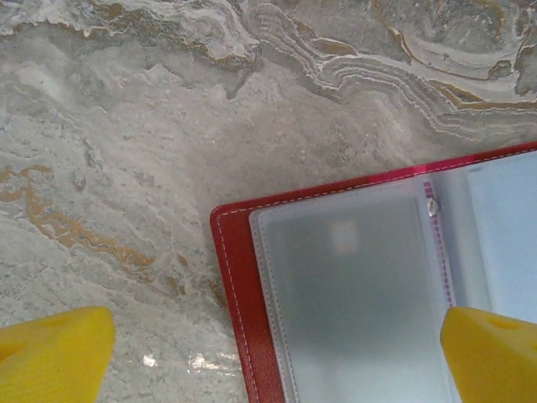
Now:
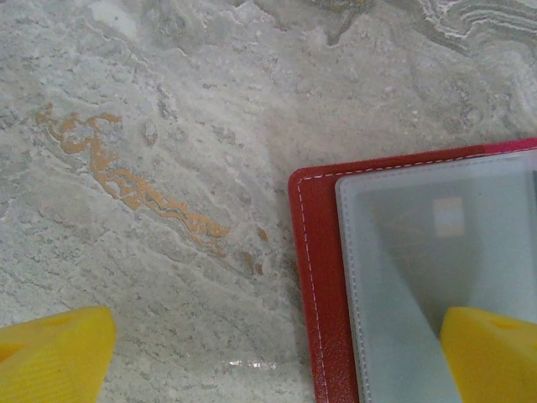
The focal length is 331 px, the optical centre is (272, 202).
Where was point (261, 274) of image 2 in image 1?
[184, 294]
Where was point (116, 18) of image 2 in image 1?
[41, 82]
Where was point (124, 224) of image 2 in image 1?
[61, 260]
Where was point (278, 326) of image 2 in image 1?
[202, 336]
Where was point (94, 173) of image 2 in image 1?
[30, 217]
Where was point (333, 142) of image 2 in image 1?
[237, 179]
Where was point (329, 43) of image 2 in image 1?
[228, 97]
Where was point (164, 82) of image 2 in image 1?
[89, 136]
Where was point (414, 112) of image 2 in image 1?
[302, 151]
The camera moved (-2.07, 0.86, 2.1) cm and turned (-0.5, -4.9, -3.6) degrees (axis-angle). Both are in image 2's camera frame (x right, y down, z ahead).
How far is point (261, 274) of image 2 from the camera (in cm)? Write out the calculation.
In image 1: (184, 294)
Lens distortion: small
Without the rotation = (184, 294) rotated by (0.5, 4.9, 3.6) degrees = (209, 284)
Disparity in x = 209 - 261 = -52 px
Pixels from centre = 209 - 272 = -63 px
Depth = (focal length * move right - pixels from centre * move ahead) / disparity = (331 * (-2.07) - (-63) * 2.1) / (-52) = (-685.17 - (-132.3)) / (-52) = -552.87 / (-52) = 10.6 cm
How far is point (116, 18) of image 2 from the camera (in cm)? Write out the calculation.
In image 1: (41, 82)
Lens distortion: small
Without the rotation = (41, 82) rotated by (0.5, 4.9, 3.6) degrees = (88, 72)
Disparity in y = 72 - 18 = 54 px
Pixels from centre = 72 - 202 = -130 px
Depth = (focal length * move down - pixels from centre * move ahead) / disparity = (331 * 0.86 - (-130) * 2.1) / 54 = (284.66 - (-273)) / 54 = 557.66 / 54 = 10.3 cm
